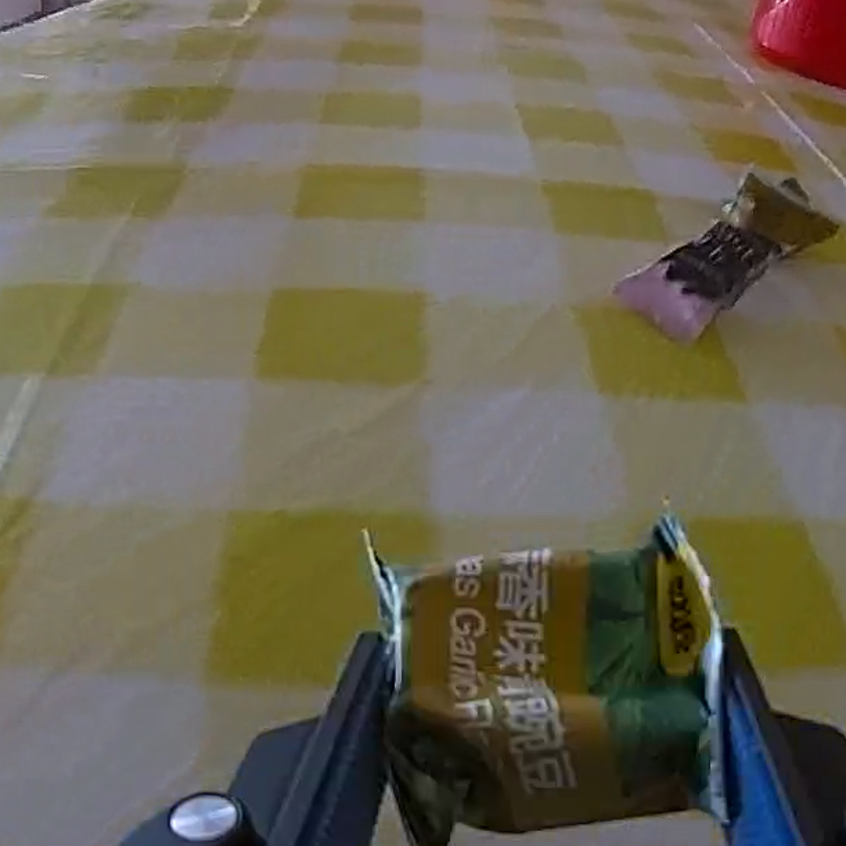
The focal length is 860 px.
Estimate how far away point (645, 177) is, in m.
0.43
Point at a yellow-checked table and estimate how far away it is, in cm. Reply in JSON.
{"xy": [141, 256], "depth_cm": 30.3}
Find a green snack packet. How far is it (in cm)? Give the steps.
Position in the image: (550, 693)
Opposite edges: (397, 704), (703, 673)
Span in the image = √((703 − 397)² + (704 − 673)²) = 308 px
True span ≈ 4.0 cm
Distance = focal length × true span / span in the image = 860 × 4.0 / 308 = 11.2 cm
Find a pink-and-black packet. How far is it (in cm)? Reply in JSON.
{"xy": [702, 266], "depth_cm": 32.2}
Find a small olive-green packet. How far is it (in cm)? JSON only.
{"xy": [781, 211], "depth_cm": 36.4}
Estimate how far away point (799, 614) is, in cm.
22.9
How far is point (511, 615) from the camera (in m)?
0.11
